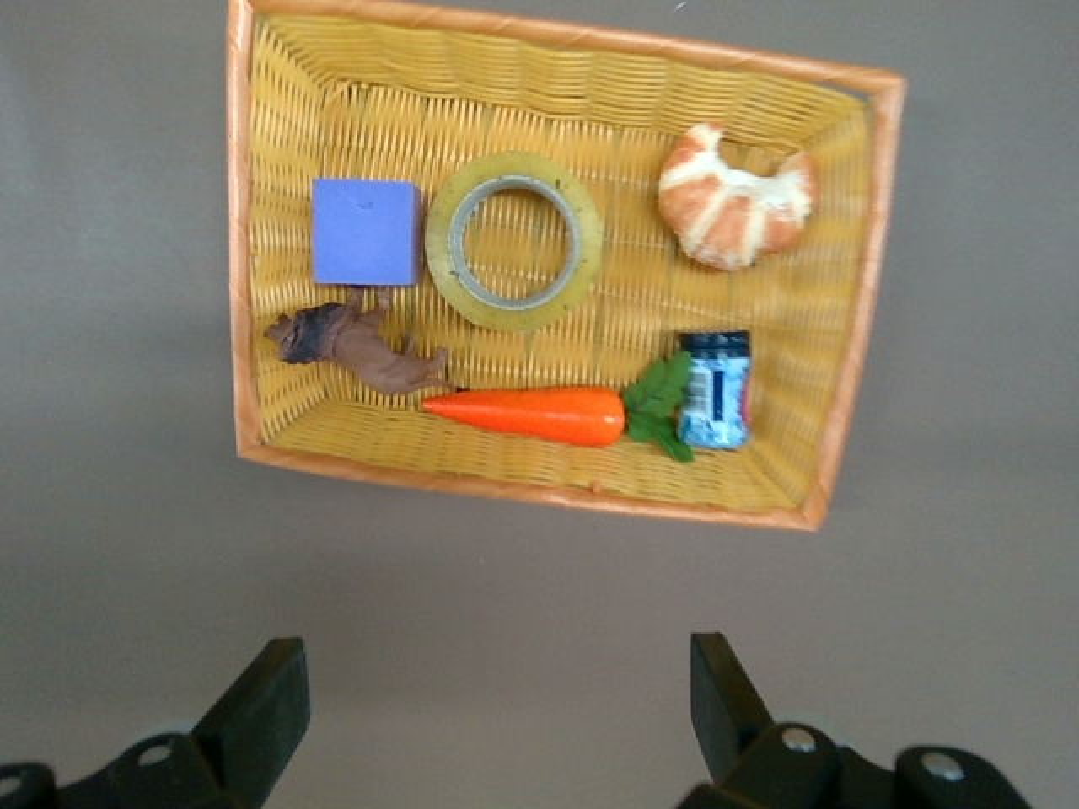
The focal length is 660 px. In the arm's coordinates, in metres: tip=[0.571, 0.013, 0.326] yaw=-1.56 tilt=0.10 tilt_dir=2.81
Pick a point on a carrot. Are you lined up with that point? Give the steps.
Carrot: pixel (582, 413)
Where the gripper would land: (536, 405)
Gap right in the image ≈ 0.032 m
Gap up in the image ≈ -0.004 m
Image right, in the arm's axes = (cos(yaw), sin(yaw)) = (cos(-1.56), sin(-1.56)) = (0.011, -1.000)
Image up, in the arm's axes = (-sin(yaw), cos(yaw)) = (1.000, 0.011)
Move = gap right * image right + gap up * image up = 0.032 * (0.011, -1.000) + (-0.004) * (1.000, 0.011) = (-0.004, -0.032) m
Target = tip + move = (0.571, 0.013) + (-0.004, -0.032) = (0.567, -0.019) m
Length of the move = sqrt((-0.004)^2 + (-0.032)^2) = 0.032 m
Lined up (within 0.02 m)? 0.032 >= 0.02, so no
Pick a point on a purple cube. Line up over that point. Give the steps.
Purple cube: pixel (365, 219)
Where the gripper would land: (536, 405)
Gap right in the image ≈ -0.102 m
Gap up in the image ≈ 0.123 m
Image right, in the arm's axes = (cos(yaw), sin(yaw)) = (cos(-1.56), sin(-1.56)) = (0.011, -1.000)
Image up, in the arm's axes = (-sin(yaw), cos(yaw)) = (1.000, 0.011)
Move = gap right * image right + gap up * image up = -0.102 * (0.011, -1.000) + 0.123 * (1.000, 0.011) = (0.122, 0.103) m
Target = tip + move = (0.571, 0.013) + (0.122, 0.103) = (0.693, 0.116) m
Length of the move = sqrt(0.122^2 + 0.103^2) = 0.160 m
Lined up to begin with (within 0.02 m)? 0.160 >= 0.02, so no
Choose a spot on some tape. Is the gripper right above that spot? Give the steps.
Tape: pixel (489, 176)
Where the gripper would land: (536, 405)
Gap right in the image ≈ -0.026 m
Gap up in the image ≈ 0.149 m
Image right, in the arm's axes = (cos(yaw), sin(yaw)) = (cos(-1.56), sin(-1.56)) = (0.011, -1.000)
Image up, in the arm's axes = (-sin(yaw), cos(yaw)) = (1.000, 0.011)
Move = gap right * image right + gap up * image up = -0.026 * (0.011, -1.000) + 0.149 * (1.000, 0.011) = (0.149, 0.028) m
Target = tip + move = (0.571, 0.013) + (0.149, 0.028) = (0.720, 0.041) m
Length of the move = sqrt(0.149^2 + 0.028^2) = 0.152 m
Lined up (within 0.02 m)? 0.152 >= 0.02, so no
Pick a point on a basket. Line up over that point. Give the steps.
Basket: pixel (346, 88)
Where the gripper would land: (536, 405)
Gap right in the image ≈ -0.124 m
Gap up in the image ≈ 0.211 m
Image right, in the arm's axes = (cos(yaw), sin(yaw)) = (cos(-1.56), sin(-1.56)) = (0.011, -1.000)
Image up, in the arm's axes = (-sin(yaw), cos(yaw)) = (1.000, 0.011)
Move = gap right * image right + gap up * image up = -0.124 * (0.011, -1.000) + 0.211 * (1.000, 0.011) = (0.210, 0.126) m
Target = tip + move = (0.571, 0.013) + (0.210, 0.126) = (0.781, 0.139) m
Length of the move = sqrt(0.210^2 + 0.126^2) = 0.245 m
Lined up to begin with (within 0.02 m)? 0.245 >= 0.02, so no
